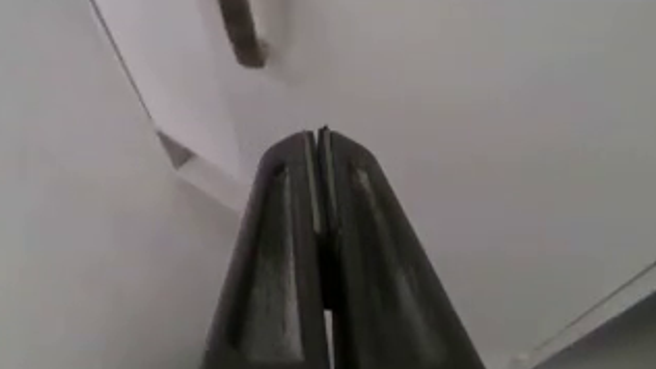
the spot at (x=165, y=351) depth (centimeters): 90.1
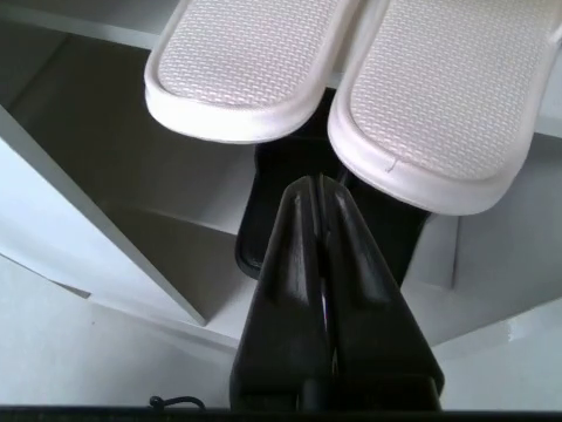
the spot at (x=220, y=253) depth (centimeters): 65.9
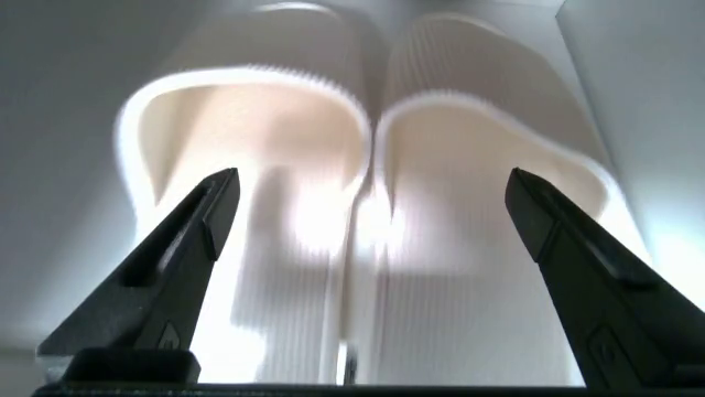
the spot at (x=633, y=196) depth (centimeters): 23.9
